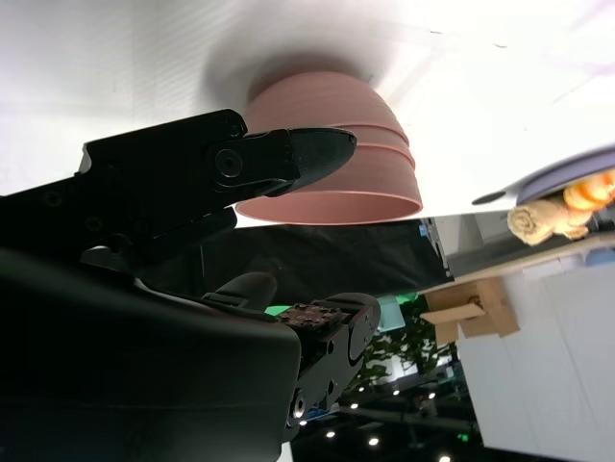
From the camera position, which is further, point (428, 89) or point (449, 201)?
point (449, 201)

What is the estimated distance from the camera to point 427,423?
13.360 ft

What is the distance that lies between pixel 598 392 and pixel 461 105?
201.0 cm

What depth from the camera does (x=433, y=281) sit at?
3.553 feet

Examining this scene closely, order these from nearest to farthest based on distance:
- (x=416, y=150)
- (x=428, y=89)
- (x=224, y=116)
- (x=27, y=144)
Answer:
(x=224, y=116), (x=27, y=144), (x=428, y=89), (x=416, y=150)

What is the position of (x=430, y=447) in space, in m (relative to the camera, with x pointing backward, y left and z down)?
(-4.036, -1.301, 2.292)

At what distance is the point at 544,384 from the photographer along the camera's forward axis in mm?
1861

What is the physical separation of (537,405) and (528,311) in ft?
1.57

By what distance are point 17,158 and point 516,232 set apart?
0.64 meters

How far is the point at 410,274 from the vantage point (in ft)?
3.47

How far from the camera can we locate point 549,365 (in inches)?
72.41

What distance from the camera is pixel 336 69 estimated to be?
24.8 centimetres

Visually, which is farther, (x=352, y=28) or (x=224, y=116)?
(x=352, y=28)

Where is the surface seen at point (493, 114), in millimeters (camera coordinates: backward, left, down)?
(-366, -179, -116)

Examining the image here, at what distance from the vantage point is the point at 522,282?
190.3 cm

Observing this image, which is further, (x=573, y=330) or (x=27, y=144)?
(x=573, y=330)

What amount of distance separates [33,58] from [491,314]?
2059mm

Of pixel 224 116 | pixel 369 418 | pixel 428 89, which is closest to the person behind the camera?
pixel 224 116

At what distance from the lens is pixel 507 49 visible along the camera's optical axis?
269 millimetres

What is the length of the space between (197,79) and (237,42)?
36 mm

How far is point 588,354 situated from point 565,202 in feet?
5.15

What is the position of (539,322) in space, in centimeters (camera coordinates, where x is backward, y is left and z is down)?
(-186.0, -113.7, 44.2)

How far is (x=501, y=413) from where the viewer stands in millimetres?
2007
